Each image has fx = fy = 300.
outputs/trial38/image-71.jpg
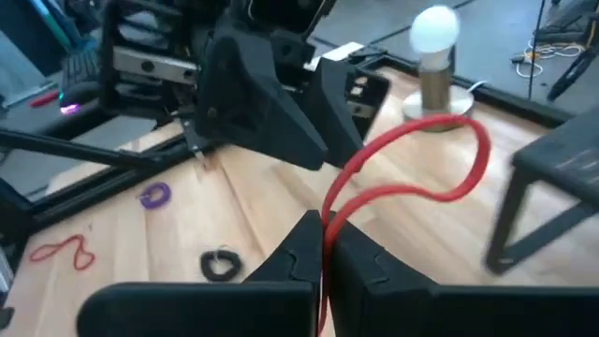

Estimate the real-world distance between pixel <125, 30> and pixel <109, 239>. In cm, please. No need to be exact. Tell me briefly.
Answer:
It comes to 39 centimetres.
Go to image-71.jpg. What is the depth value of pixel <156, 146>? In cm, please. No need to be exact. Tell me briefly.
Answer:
58 centimetres from the camera.
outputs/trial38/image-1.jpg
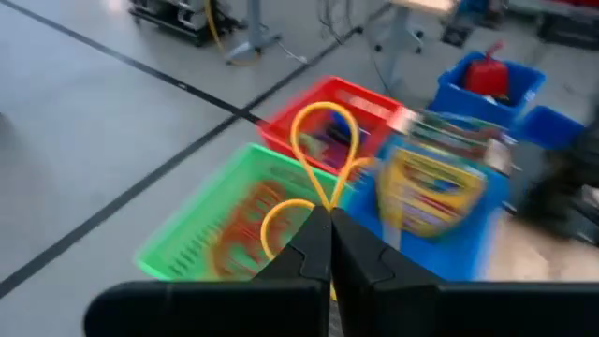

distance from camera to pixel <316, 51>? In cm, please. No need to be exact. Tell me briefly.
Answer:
268 centimetres or so.
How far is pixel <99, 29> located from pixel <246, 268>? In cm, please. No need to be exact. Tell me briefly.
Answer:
It's about 342 centimetres.
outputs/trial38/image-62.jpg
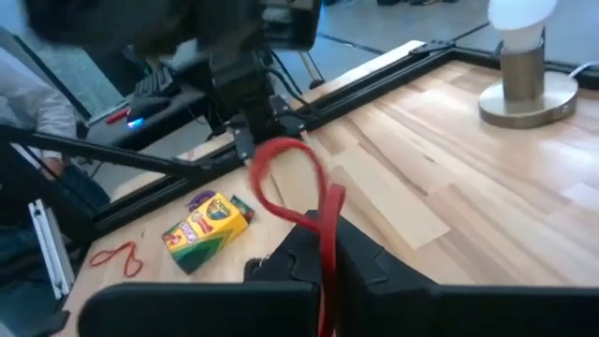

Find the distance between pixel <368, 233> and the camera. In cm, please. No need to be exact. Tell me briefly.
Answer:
It's 32 centimetres away.
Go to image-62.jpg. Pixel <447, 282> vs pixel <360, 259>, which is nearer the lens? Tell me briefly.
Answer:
Pixel <360, 259> is closer to the camera.
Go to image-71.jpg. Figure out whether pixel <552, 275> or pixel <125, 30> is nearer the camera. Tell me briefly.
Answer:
The closer one is pixel <125, 30>.
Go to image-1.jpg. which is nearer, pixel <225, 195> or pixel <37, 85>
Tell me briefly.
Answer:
Pixel <225, 195> is closer to the camera.
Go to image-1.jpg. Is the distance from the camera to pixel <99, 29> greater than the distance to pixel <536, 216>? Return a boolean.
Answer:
True
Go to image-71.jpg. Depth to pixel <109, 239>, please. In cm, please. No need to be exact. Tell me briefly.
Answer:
The camera is 44 centimetres from pixel <109, 239>.
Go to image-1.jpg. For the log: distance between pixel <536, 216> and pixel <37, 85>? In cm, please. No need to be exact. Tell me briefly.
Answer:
292 centimetres or so.
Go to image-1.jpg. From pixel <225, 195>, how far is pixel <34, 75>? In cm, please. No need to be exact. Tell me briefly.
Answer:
roughly 285 centimetres
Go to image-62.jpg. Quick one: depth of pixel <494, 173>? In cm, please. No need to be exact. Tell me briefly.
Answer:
Close to 31 centimetres.
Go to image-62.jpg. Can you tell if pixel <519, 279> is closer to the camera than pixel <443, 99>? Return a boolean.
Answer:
True
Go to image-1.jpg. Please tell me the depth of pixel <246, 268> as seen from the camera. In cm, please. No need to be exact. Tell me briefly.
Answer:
Roughly 28 centimetres from the viewpoint.
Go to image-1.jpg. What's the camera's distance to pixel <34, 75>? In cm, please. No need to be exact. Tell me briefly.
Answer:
Looks like 225 centimetres.
